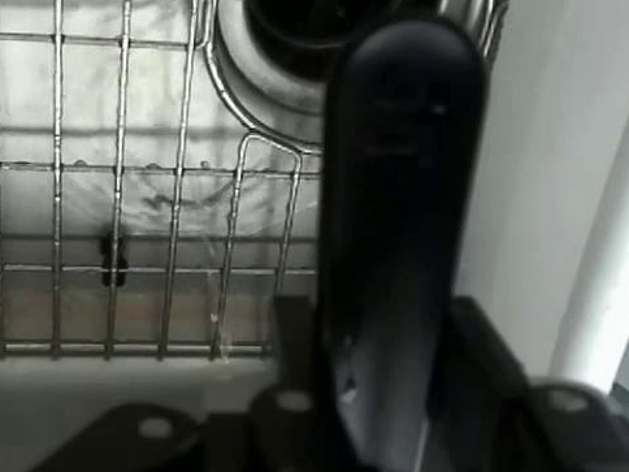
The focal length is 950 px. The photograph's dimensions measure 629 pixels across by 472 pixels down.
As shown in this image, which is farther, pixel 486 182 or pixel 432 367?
pixel 486 182

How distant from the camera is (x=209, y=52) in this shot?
1.332 ft

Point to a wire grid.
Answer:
(59, 167)

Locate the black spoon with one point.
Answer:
(402, 147)

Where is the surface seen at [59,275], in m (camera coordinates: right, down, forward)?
(-0.123, 0.019, 0.448)

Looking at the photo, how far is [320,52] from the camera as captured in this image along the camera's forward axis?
44.8cm

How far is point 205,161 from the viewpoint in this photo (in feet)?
1.45

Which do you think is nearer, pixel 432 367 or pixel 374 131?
pixel 374 131

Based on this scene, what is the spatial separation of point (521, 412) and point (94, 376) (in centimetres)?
37.7

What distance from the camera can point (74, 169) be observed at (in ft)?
1.39

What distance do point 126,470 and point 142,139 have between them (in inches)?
13.08

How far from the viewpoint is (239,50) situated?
42.4 cm

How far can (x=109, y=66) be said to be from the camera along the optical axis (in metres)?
0.40

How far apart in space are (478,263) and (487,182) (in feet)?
0.11

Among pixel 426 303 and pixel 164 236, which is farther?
pixel 164 236

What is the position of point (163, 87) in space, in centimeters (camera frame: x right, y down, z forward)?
(-6.7, -6.5, 41.6)

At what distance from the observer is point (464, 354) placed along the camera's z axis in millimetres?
146

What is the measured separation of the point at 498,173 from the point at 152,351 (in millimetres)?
200

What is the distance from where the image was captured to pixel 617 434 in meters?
0.12
